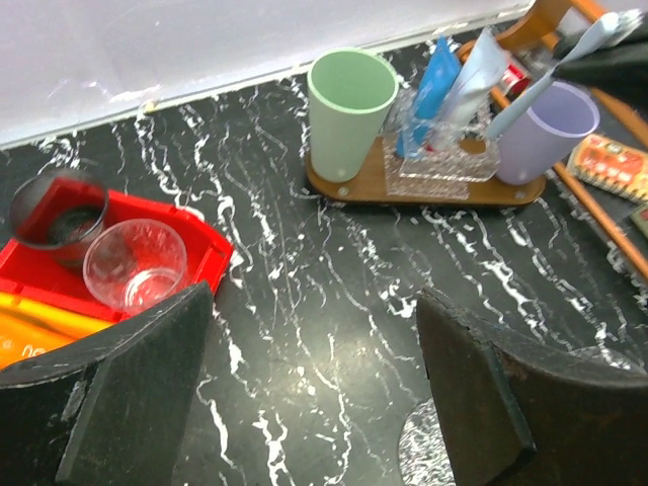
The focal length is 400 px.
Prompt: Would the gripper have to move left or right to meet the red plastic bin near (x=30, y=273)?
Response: left

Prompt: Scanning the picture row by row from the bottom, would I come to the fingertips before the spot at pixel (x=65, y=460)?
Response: no

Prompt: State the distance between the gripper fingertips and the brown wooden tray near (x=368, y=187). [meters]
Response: 0.344 m

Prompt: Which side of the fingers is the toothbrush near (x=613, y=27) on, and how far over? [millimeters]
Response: right 140 mm

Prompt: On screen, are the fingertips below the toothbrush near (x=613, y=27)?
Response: yes

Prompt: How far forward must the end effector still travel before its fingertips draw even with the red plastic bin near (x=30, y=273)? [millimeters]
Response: 123 mm

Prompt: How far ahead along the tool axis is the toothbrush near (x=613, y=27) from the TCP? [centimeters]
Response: 11.7 cm

